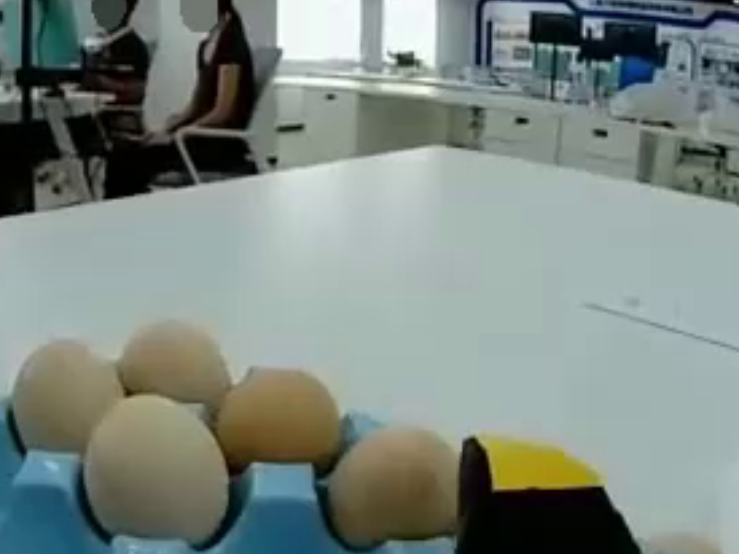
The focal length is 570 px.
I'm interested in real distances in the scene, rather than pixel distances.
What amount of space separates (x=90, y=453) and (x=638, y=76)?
363.1cm

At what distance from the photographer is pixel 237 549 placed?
0.460 feet

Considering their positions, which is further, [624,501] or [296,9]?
[296,9]

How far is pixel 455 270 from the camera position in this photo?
18.00 inches

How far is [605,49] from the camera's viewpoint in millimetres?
4932

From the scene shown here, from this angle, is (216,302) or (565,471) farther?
(216,302)

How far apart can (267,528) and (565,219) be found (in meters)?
0.571

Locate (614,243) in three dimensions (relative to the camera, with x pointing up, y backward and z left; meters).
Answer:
(0.024, -0.561, -0.261)

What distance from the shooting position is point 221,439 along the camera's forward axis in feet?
0.555

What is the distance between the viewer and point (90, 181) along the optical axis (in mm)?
2004

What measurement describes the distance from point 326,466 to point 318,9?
5.949 meters

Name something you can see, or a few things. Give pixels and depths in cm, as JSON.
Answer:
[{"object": "table", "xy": [530, 294], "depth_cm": 42.3}]

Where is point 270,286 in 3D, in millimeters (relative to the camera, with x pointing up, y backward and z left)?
(-7, -392, 69)

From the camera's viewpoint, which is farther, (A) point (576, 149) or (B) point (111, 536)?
(A) point (576, 149)

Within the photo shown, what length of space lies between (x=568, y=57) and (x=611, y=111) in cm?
333.1

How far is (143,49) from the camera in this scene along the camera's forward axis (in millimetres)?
2325

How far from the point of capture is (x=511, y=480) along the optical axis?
0.331 ft

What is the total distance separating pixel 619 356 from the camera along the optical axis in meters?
0.336
